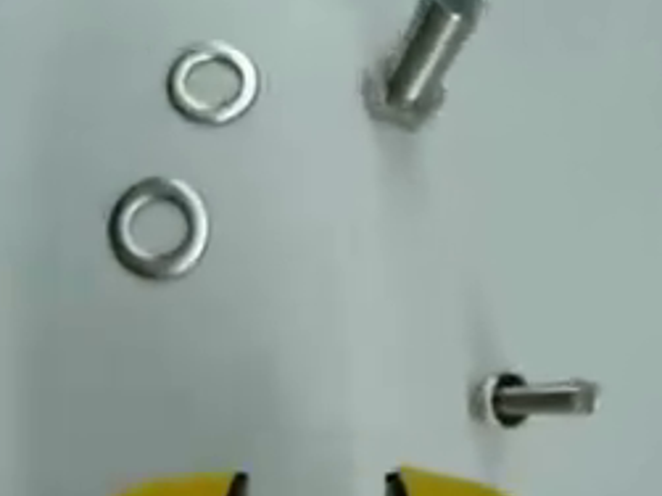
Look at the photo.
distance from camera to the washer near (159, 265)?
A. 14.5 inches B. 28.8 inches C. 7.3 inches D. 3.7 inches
C.
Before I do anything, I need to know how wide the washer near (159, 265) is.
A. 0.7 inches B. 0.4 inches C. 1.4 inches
C.
